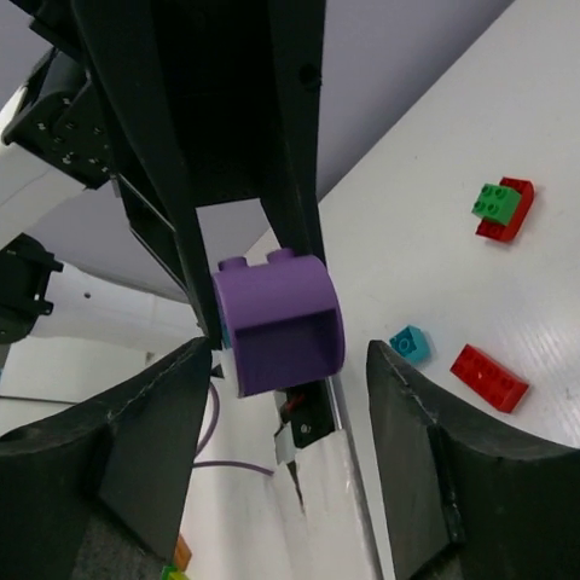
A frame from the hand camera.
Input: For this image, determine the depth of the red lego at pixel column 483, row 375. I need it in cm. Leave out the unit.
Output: 42.2
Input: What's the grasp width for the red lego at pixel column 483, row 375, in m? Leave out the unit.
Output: 0.031
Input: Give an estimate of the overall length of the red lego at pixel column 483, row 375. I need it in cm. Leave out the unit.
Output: 6.5
